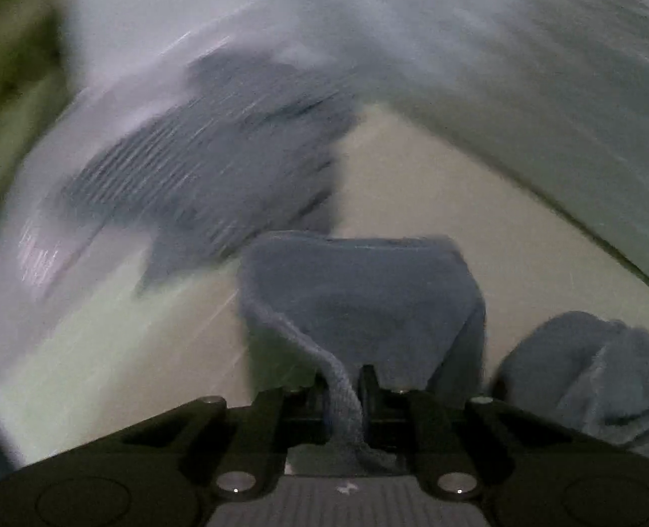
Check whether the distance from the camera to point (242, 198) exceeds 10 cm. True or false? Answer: true
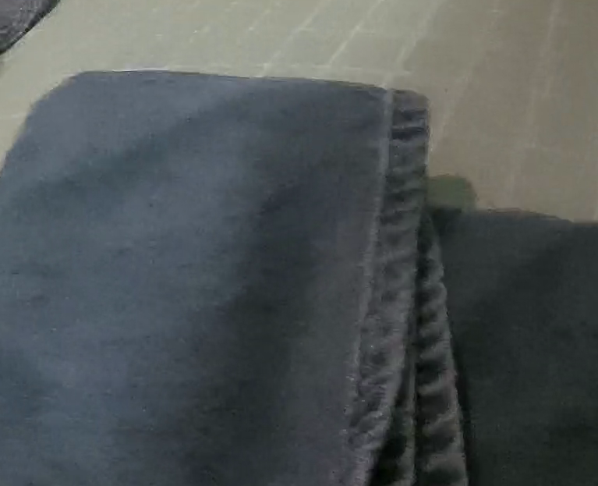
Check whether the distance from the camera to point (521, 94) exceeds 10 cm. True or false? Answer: true
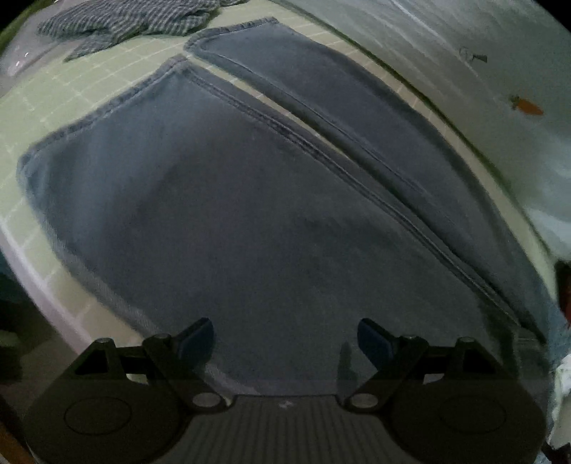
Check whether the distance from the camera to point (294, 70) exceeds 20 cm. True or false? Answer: true
